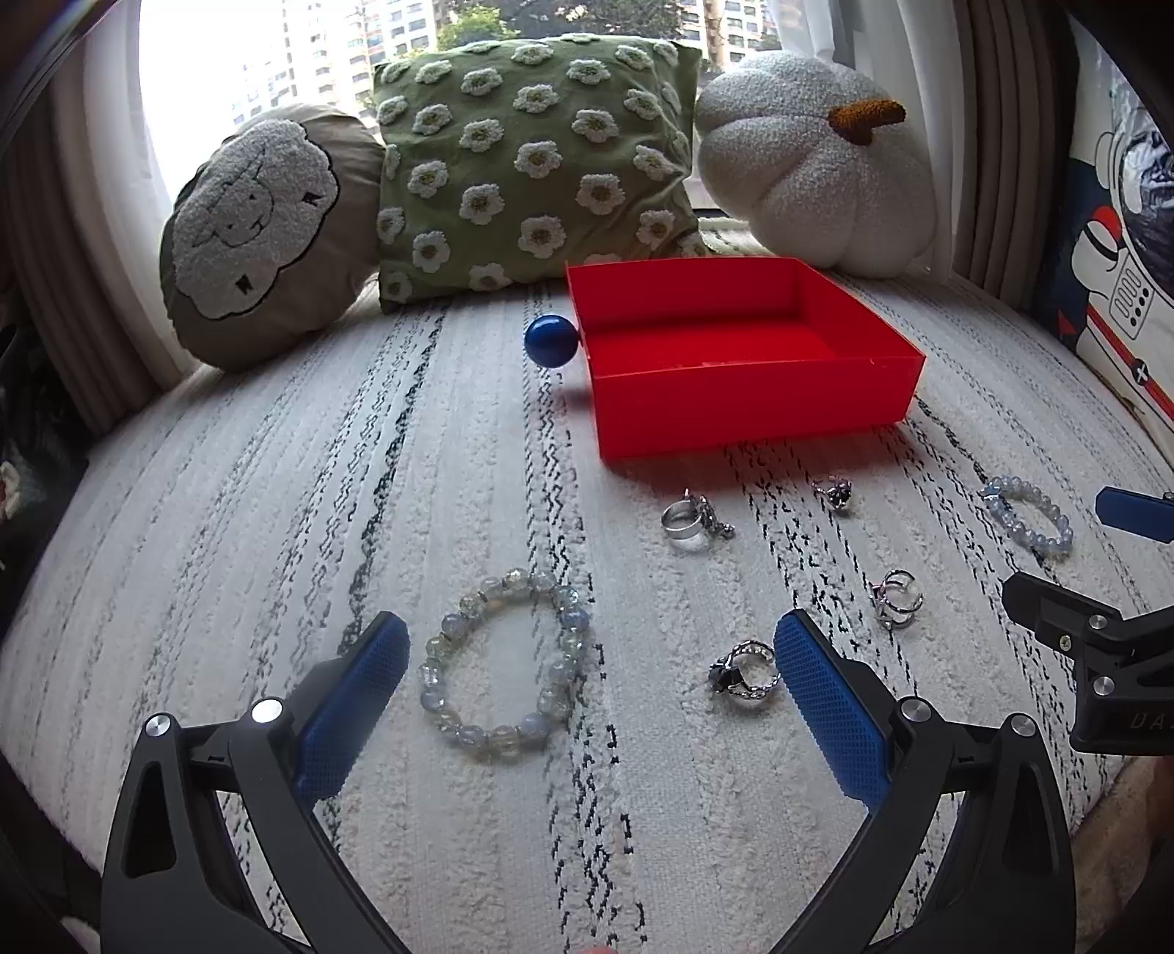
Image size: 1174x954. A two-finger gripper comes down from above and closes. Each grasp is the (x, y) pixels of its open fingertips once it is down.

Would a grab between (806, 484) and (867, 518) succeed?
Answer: No

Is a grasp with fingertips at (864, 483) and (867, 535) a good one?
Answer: No

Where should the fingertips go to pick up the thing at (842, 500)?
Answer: [[825, 524], [843, 479]]

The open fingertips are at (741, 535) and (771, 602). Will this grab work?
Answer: No

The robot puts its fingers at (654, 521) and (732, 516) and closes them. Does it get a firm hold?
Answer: No

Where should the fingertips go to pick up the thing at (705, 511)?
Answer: [[677, 486], [707, 556]]

